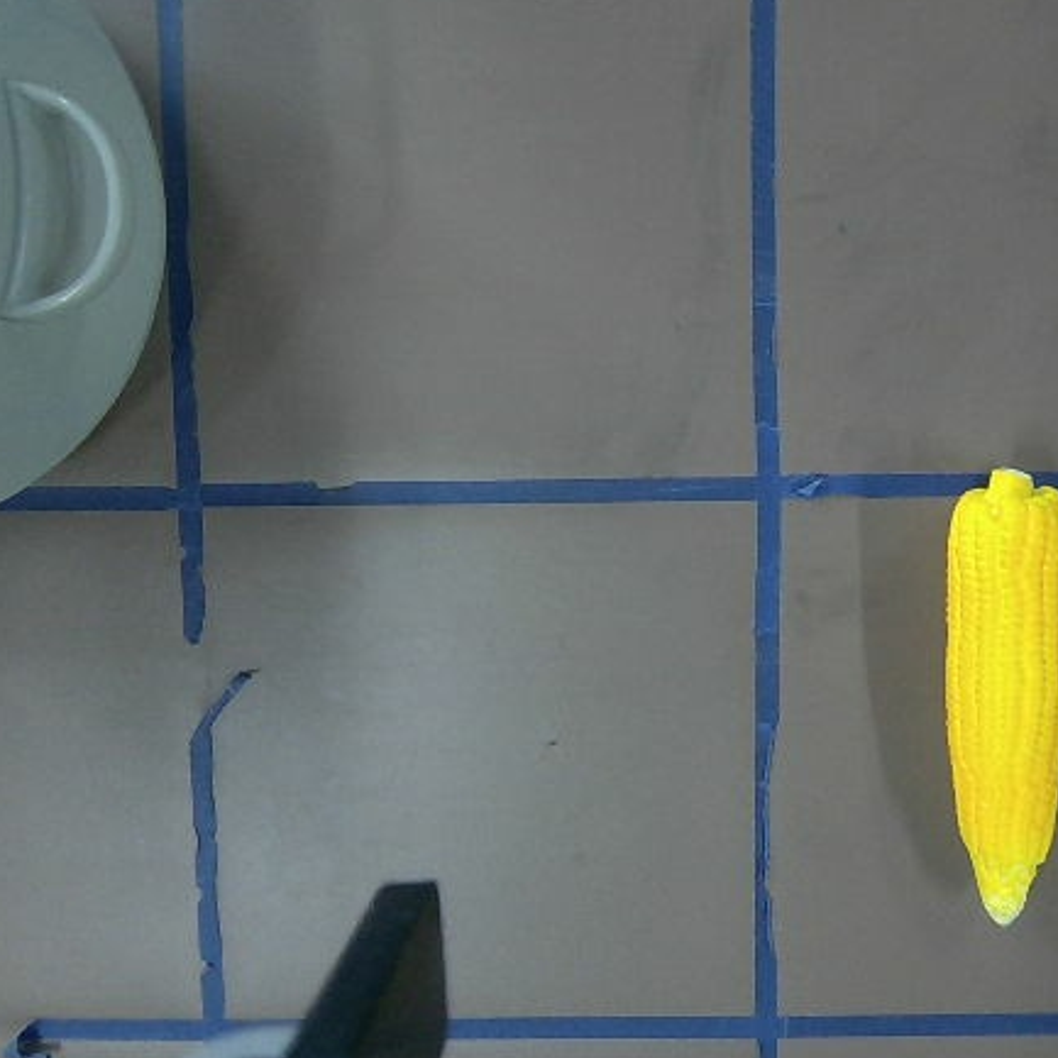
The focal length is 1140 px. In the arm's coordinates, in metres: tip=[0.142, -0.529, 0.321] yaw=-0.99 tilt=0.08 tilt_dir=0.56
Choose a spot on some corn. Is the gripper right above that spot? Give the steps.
Corn: at (1010, 541)
Going straight down, the gripper lands at: (731, 611)
Error right in the picture ≈ 0.105 m
Error up in the picture ≈ 0.030 m
Picture right, in the arm's axes = (cos(yaw), sin(yaw)) = (cos(-0.99), sin(-0.99)) = (0.549, -0.836)
Picture up, in the arm's axes = (-sin(yaw), cos(yaw)) = (0.836, 0.549)
Move = error right · picture right + error up · picture up = 0.105 · (0.549, -0.836) + 0.030 · (0.836, 0.549) = (0.083, -0.071) m
New position = tip + move = (0.142, -0.529) + (0.083, -0.071) = (0.225, -0.600) m
Distance to move = √(0.083² + (-0.071)²) = 0.109 m
Lined up (within 0.02 m)? 0.109 ≥ 0.02, so no
